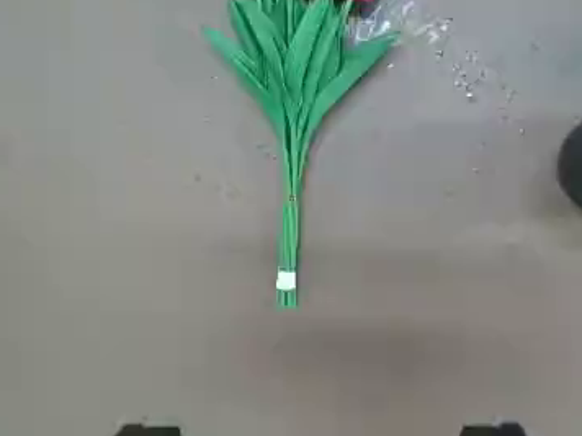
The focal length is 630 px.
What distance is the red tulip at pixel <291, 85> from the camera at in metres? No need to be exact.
The red tulip at pixel <291, 85> sits about 0.55 m away.
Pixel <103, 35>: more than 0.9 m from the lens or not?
nope
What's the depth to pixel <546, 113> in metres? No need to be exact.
I'd say 0.55 m.
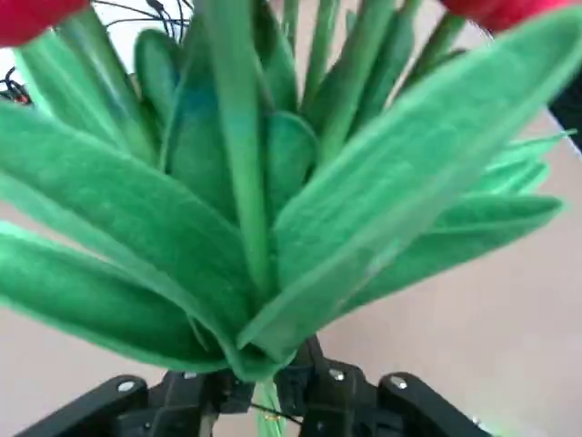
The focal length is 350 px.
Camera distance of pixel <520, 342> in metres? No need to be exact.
The depth is 0.71 m.
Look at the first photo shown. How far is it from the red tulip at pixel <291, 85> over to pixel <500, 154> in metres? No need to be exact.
I get 0.20 m.
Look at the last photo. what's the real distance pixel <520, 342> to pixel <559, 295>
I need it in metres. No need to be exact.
~0.14 m
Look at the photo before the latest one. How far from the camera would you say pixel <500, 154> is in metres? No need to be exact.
Somewhere near 0.56 m.
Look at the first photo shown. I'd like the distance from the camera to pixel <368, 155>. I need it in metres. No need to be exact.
0.58 m from the camera.
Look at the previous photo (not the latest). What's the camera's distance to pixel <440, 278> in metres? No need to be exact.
Pixel <440, 278> sits about 0.59 m away.
